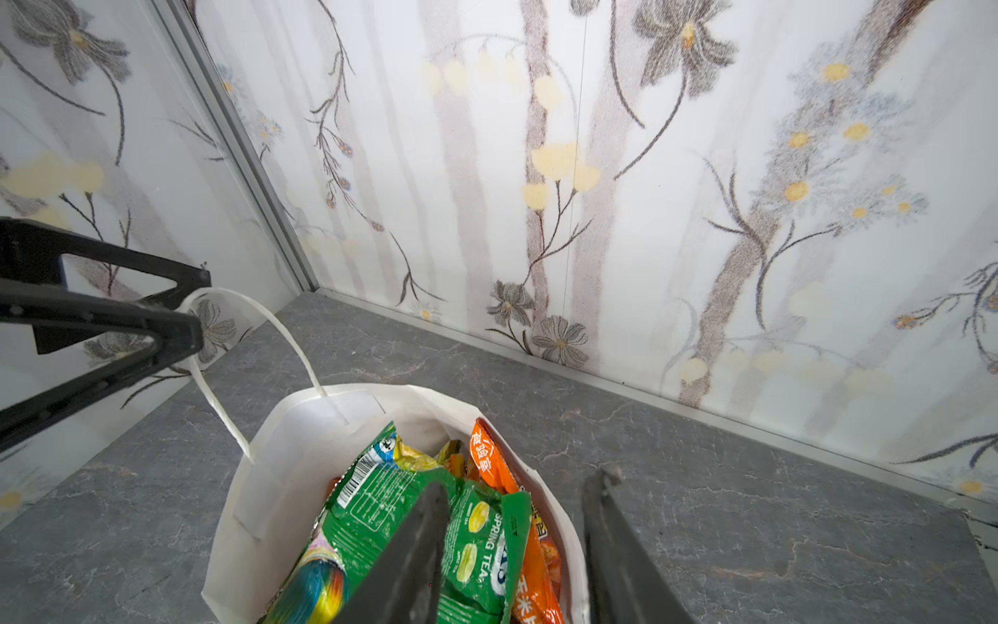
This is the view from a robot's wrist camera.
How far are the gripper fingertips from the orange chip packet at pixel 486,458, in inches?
6.5 in.

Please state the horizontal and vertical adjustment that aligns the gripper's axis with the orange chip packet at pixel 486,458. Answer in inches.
0.6 in left / 4.7 in down.

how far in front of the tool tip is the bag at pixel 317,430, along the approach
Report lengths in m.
0.141 m.

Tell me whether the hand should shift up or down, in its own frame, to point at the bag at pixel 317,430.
Down.

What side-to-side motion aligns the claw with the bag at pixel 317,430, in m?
0.149 m left.

